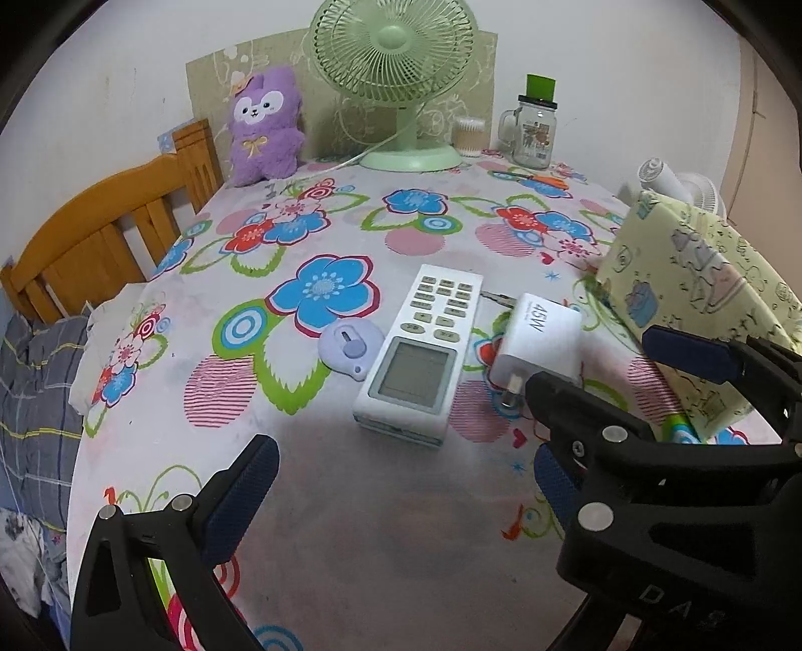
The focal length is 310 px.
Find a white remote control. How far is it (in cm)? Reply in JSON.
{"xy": [407, 392], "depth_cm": 14.3}
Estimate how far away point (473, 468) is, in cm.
13.6
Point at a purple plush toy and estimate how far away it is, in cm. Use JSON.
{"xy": [265, 145], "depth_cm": 37.3}
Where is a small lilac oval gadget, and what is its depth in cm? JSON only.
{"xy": [349, 344], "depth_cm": 17.3}
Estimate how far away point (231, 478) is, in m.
0.077
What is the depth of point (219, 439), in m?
0.143
